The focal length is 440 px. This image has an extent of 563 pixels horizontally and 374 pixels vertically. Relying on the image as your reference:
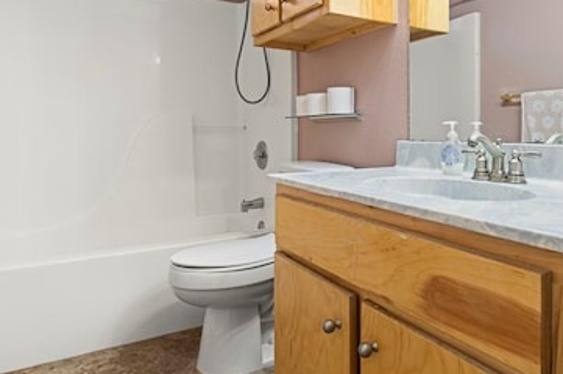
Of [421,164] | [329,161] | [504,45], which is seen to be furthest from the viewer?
[329,161]

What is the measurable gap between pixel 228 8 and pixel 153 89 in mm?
674

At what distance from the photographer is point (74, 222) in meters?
2.44

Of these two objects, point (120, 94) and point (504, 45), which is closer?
point (504, 45)

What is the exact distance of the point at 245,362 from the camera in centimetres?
189

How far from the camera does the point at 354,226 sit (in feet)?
3.17

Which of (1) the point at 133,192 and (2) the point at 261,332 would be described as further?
(1) the point at 133,192

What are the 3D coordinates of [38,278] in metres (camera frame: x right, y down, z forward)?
(-1.01, 0.37, 2.07)

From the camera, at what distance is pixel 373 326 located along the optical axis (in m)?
0.93

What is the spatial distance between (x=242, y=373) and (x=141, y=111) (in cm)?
147

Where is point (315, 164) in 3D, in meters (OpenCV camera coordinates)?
(0.16, -0.10, 1.92)

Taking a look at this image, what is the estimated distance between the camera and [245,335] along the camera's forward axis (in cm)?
189

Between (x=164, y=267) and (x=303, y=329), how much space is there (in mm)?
1285

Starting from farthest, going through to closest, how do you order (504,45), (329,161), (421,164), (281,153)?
(281,153)
(329,161)
(421,164)
(504,45)

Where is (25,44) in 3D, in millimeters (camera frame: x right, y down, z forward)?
(-1240, -714, 2282)

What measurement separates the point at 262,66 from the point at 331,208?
5.20 ft

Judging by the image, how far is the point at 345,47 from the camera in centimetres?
176

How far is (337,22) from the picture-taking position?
154cm

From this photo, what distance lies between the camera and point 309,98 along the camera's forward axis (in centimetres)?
183

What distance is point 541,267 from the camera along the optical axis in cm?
57

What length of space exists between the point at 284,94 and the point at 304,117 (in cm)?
29

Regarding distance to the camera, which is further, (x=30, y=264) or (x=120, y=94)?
(x=120, y=94)

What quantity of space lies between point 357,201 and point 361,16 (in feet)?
2.57
